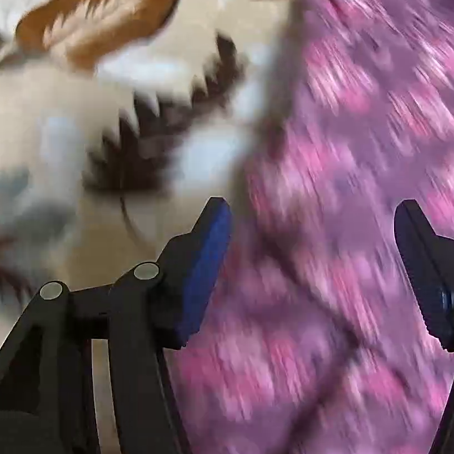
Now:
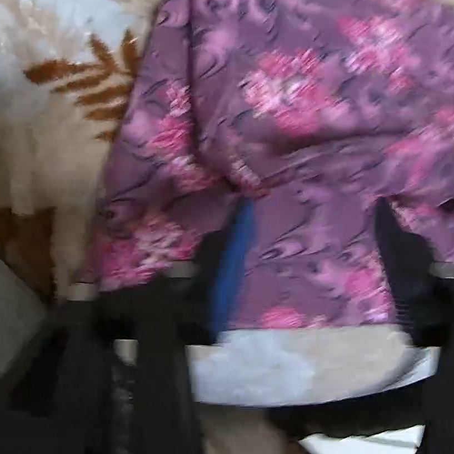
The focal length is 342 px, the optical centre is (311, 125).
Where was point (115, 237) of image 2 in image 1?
out of view
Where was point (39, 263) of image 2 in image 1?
out of view
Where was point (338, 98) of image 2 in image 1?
[390, 450]
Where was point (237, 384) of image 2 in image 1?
out of view
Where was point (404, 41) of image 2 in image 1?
out of view
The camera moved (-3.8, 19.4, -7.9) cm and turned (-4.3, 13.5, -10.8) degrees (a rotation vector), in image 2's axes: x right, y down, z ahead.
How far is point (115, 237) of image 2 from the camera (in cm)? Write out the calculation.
Match in image 1: out of view, so can't triangulate
Depth: about 13.6 cm
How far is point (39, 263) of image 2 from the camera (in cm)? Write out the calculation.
Match in image 1: out of view, so can't triangulate
Depth: about 12.2 cm
